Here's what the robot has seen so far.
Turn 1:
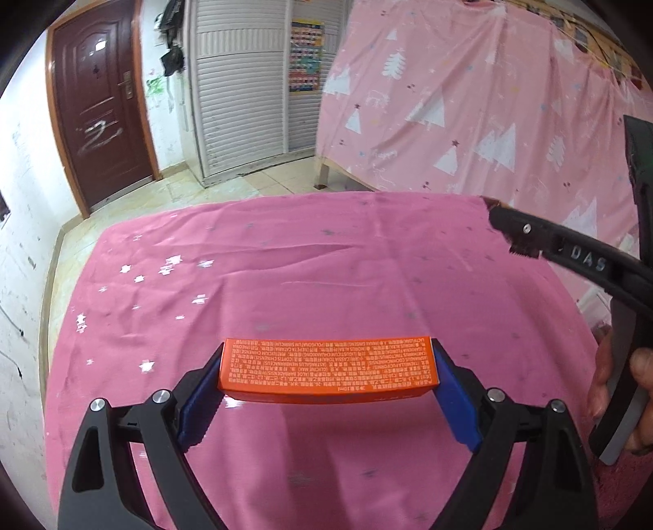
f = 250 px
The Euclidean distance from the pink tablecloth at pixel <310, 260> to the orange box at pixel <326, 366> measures 12.9 centimeters.
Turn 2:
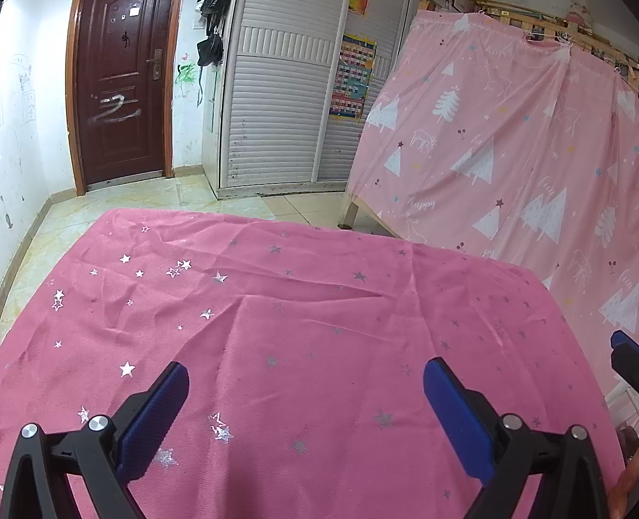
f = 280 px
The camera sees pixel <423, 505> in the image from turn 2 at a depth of 9.9 centimeters.
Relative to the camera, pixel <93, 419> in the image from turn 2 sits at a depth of 5.4 centimeters.
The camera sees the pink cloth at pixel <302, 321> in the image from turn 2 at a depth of 19.3 centimeters.
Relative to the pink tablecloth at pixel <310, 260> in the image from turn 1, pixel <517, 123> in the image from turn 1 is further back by 45.9 centimeters.
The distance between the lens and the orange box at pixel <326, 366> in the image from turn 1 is 9.4 centimeters.
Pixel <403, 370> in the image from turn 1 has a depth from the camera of 9.3 centimeters.
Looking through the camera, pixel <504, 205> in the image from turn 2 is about 97.6 centimeters away.
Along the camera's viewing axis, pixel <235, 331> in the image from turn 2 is 17.4 centimeters out.
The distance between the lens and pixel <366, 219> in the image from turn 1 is 25.8 centimeters.
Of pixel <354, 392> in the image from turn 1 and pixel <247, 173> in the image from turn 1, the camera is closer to pixel <354, 392> in the image from turn 1.
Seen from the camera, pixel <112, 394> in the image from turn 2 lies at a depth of 11.5 centimeters.
